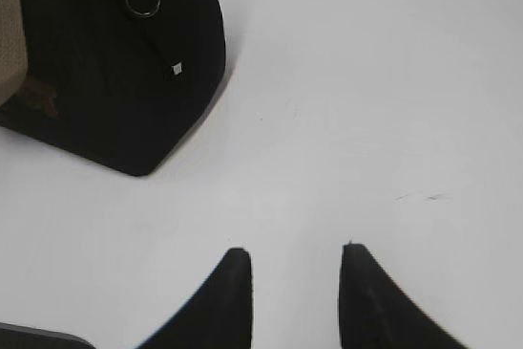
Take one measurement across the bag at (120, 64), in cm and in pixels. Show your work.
Real span ≈ 17.0 cm
Edge pixels: (27, 45), (220, 85)
Span in pixels = √((220 - 27)² + (85 - 45)²) = 197 px
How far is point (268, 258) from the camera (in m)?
0.369
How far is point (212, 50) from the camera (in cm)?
42.9
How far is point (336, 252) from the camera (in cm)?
37.5
